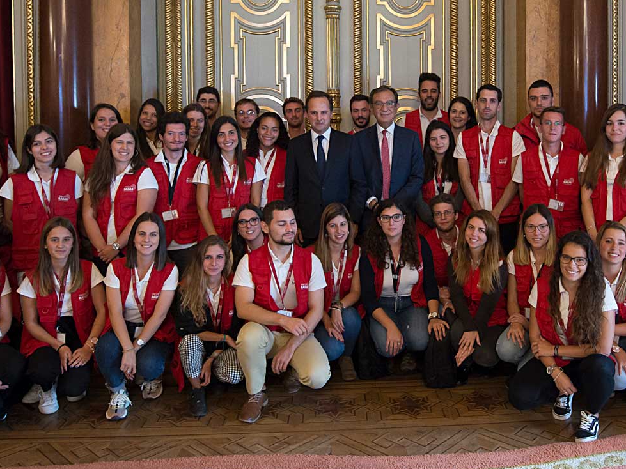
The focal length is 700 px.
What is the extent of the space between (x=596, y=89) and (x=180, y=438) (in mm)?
3475

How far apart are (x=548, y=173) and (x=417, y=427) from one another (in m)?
1.69

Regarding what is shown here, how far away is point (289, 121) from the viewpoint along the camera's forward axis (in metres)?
4.88

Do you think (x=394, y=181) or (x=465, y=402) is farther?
(x=394, y=181)

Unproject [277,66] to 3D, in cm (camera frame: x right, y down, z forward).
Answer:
(-28, -138, 578)

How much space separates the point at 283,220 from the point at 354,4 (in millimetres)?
2877

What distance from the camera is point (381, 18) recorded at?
5.70 meters

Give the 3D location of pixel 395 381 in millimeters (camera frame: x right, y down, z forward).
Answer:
(446, 780, 3772)

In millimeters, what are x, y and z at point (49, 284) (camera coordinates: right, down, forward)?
(-1222, 227, 3525)

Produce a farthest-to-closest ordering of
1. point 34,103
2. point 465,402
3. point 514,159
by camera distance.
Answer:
point 34,103
point 514,159
point 465,402

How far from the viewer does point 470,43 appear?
5.60m

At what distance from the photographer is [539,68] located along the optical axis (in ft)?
16.4

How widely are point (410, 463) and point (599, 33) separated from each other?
133 inches

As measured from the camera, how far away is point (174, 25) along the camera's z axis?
5.64 meters

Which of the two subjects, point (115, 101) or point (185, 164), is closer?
point (185, 164)

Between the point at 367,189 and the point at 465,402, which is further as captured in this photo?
the point at 367,189

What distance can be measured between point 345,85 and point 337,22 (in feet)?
1.70

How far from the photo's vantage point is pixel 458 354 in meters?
3.49

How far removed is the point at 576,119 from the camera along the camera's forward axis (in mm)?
4687

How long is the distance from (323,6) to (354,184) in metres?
2.12

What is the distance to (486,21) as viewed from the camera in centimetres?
552

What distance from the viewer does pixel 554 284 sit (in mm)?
3131

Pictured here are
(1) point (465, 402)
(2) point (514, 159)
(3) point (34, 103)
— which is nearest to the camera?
(1) point (465, 402)
